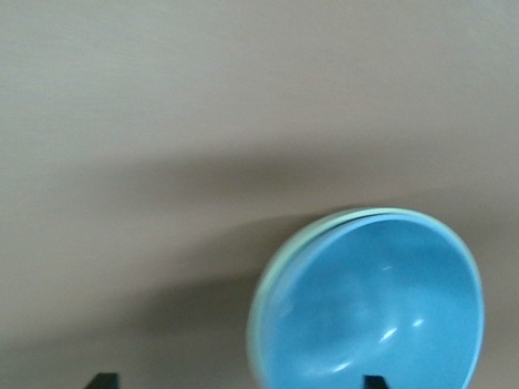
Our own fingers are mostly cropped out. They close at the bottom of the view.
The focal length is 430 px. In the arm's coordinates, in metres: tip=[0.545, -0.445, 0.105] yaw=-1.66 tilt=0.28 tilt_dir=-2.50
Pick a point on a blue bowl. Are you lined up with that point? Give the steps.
Blue bowl: pixel (372, 292)
Where the gripper would land: (218, 275)
Error right in the picture ≈ 0.096 m
Error up in the picture ≈ -0.016 m
Picture right, in the arm's axes = (cos(yaw), sin(yaw)) = (cos(-1.66), sin(-1.66)) = (-0.089, -0.996)
Picture up, in the arm's axes = (-sin(yaw), cos(yaw)) = (0.996, -0.089)
Move = error right × picture right + error up × picture up = 0.096 × (-0.089, -0.996) + (-0.016) × (0.996, -0.089) = (-0.024, -0.094) m
Target = tip + move = (0.545, -0.445) + (-0.024, -0.094) = (0.521, -0.539) m
Distance to move = √((-0.024)² + (-0.094)²) = 0.097 m
Lined up (within 0.02 m)? 0.097 ≥ 0.02, so no
